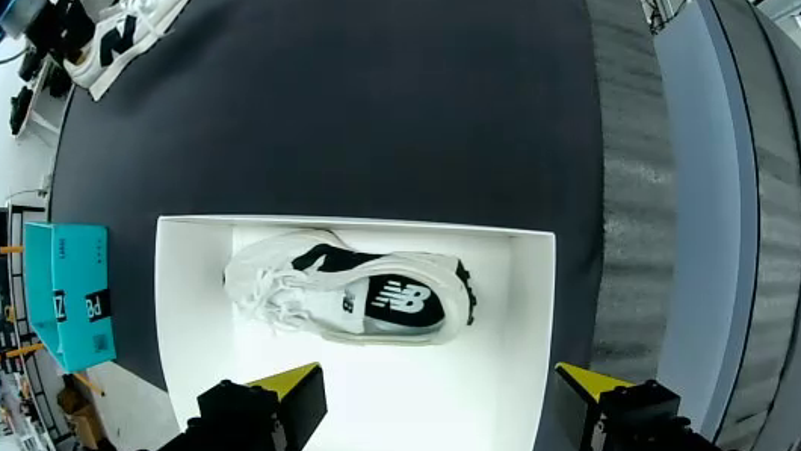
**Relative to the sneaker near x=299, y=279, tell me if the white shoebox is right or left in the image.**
Right

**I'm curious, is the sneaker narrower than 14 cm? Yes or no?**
Yes

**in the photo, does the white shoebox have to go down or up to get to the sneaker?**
Up

